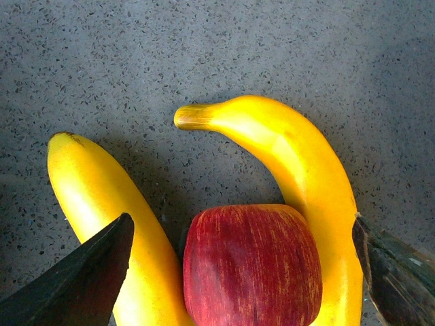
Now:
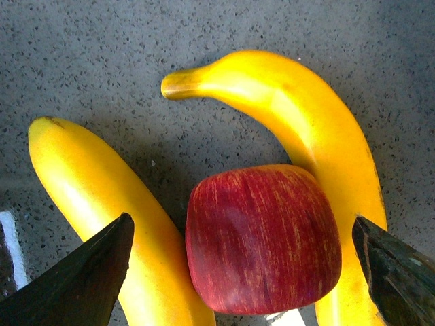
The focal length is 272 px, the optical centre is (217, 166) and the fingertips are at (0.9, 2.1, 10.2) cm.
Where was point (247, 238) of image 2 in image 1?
[243, 269]
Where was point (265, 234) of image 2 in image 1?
[259, 268]
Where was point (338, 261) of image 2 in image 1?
[319, 298]
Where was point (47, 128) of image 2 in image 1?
[67, 144]
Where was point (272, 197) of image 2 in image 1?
[268, 235]
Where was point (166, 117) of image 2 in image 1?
[175, 144]
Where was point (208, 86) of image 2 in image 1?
[217, 123]
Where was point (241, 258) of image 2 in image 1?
[236, 287]
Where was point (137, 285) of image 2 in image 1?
[133, 301]
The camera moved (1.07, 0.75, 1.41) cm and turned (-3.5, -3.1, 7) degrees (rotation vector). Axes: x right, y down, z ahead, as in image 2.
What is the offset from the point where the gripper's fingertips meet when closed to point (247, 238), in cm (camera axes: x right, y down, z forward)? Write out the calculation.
Same point in image 1: (243, 269)
Lens distortion: small
With the camera's turn undone = (243, 269) rotated by (3.5, 3.1, -7) degrees = (268, 246)
Disparity in x = 268 - 247 = 21 px
Pixels from centre = 268 - 217 = 51 px
Depth = (focal length · move right - pixels from centre · move ahead) / disparity = (272 · 1.07 - 51 · 1.41) / 21 = (291.04 - 71.91) / 21 = 219.13 / 21 = 10.4 cm
Right of the camera = (x - centre x) · depth / focal length = (247 - 217) · 10.4 / 272 = 1.1 cm
Down from the camera = (y - centre y) · depth / focal length = (238 - 166) · 10.4 / 272 = 2.8 cm
From the fingertips = (right, down, depth) - fingertips = (1.1, 2.8, 10.4) - (0.9, 2.1, 10.2) = (0.2, 0.7, 0.2) cm
Is that point where the fingertips would close? yes
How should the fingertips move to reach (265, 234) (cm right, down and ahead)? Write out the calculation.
Same point in image 1: (259, 268)
Lens distortion: small
With the camera's turn undone = (259, 268) rotated by (3.5, 3.1, -7) degrees = (284, 244)
Disparity in x = 284 - 265 = 19 px
Pixels from centre = 284 - 217 = 67 px
Depth = (focal length · move right - pixels from centre · move ahead) / disparity = (272 · 1.07 - 67 · 1.41) / 19 = (291.04 - 94.47) / 19 = 196.57 / 19 = 10.3 cm
Right of the camera = (x - centre x) · depth / focal length = (265 - 217) · 10.3 / 272 = 1.8 cm
Down from the camera = (y - centre y) · depth / focal length = (234 - 166) · 10.3 / 272 = 2.6 cm
From the fingertips = (right, down, depth) - fingertips = (1.8, 2.6, 10.3) - (0.9, 2.1, 10.2) = (0.9, 0.5, 0.1) cm
Is that point where the fingertips would close? yes
